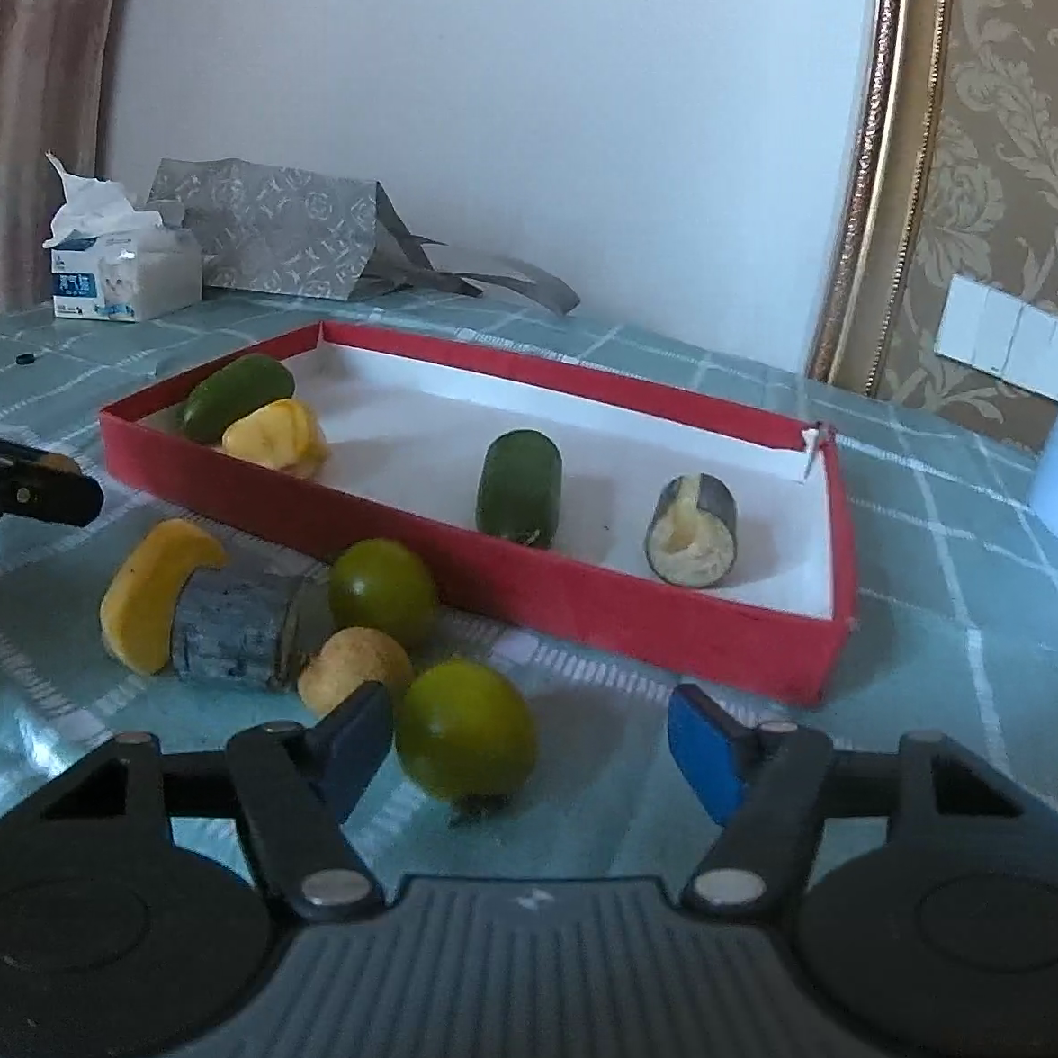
1. Could a parallel gripper set to 2 cm close around the green fruit?
No
2. Give me the range from the camera to the green fruit.
The green fruit lies at roughly 15 cm from the camera.
3. Where along the depth axis is the grey cut stub, counting from the camera?
In this image, the depth of the grey cut stub is roughly 16 cm.
4. Estimate how far the grey cut stub at x=243, y=633 lies from the green fruit at x=466, y=729 in the physical scene.
Between the green fruit and the grey cut stub, the distance is 7 cm.
